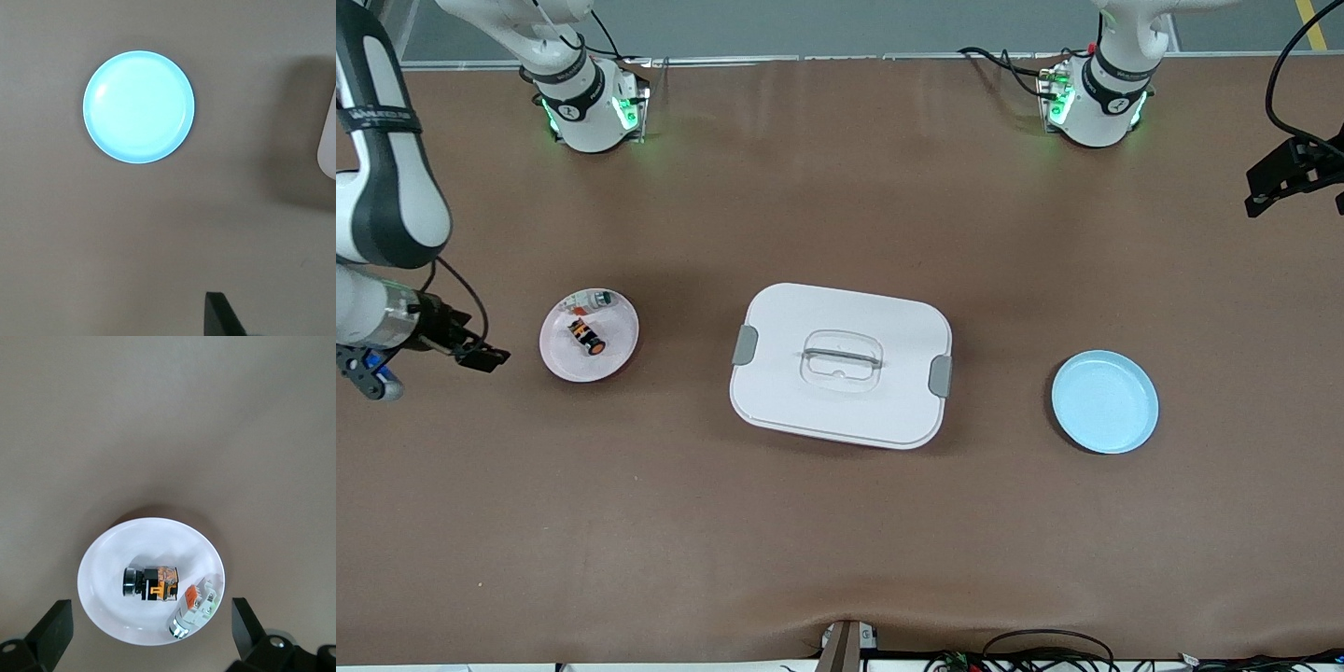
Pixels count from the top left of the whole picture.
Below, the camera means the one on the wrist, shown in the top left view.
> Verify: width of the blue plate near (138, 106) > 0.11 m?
yes
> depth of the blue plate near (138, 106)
615 mm
